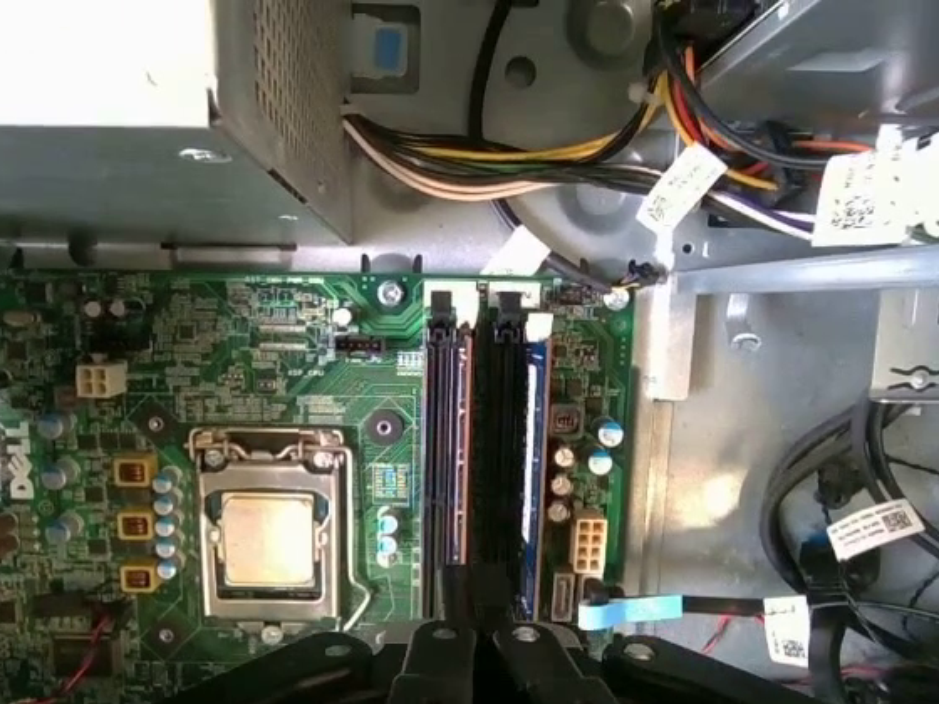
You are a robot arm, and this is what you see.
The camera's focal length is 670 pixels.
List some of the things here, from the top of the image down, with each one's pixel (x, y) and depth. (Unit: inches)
- black cable: [483, 64], 8.2 in
- black cable: [634, 124], 7.6 in
- yellow cable: [584, 150], 8.1 in
- black cable: [557, 264], 8.2 in
- black cable: [693, 604], 8.6 in

